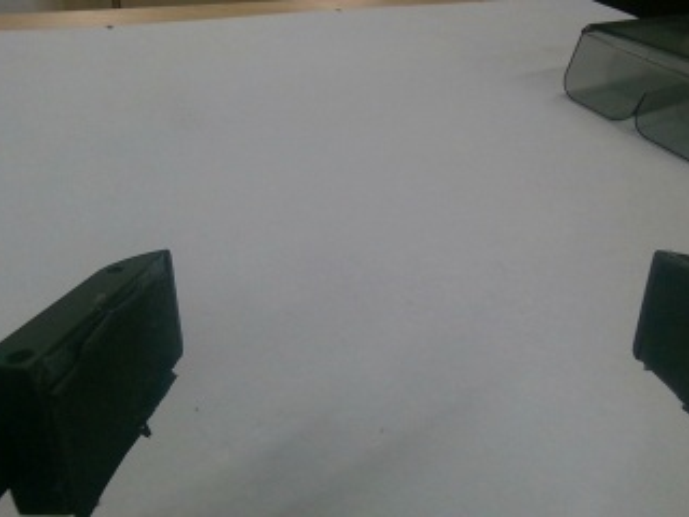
Prompt: Depth reading at the spot at x=156, y=160? In inches, please. Just the number.
Response: 8.7

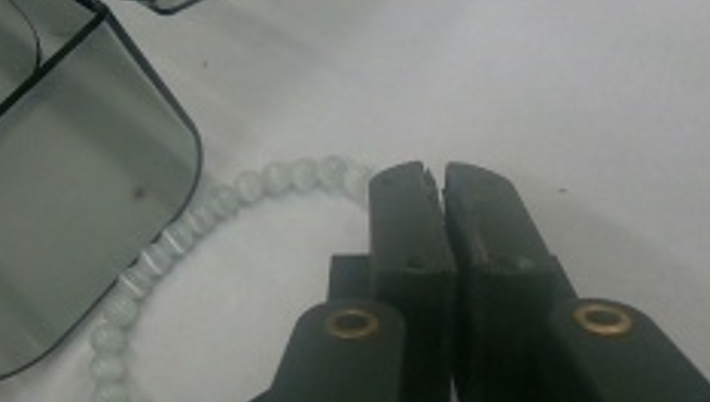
Prompt: Depth reading at the spot at x=428, y=217? In inches, please. Just the number.
Response: 3.5

